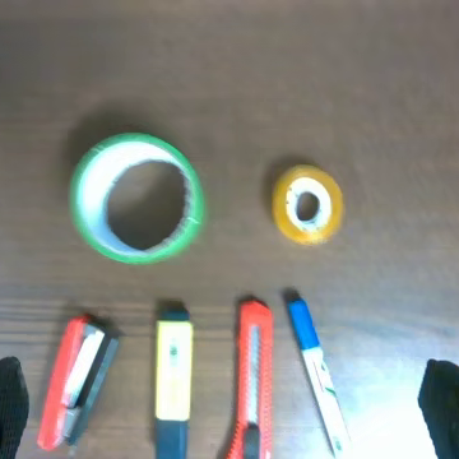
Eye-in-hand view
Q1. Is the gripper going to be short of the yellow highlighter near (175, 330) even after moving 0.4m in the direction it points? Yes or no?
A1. No

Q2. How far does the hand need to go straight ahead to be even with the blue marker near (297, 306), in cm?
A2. 19.5cm

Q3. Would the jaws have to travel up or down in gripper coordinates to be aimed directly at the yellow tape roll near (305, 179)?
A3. Down

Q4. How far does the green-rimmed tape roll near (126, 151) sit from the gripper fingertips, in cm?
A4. 23.7cm

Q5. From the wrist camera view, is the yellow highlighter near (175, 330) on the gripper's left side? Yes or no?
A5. Yes

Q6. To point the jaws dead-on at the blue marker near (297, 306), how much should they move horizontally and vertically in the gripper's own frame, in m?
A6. 0.053m right and 0.117m down

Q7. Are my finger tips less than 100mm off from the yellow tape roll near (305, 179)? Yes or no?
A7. No

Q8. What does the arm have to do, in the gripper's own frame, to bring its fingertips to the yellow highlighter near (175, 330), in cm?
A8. 4.1cm left, 13.3cm down and 18.6cm forward

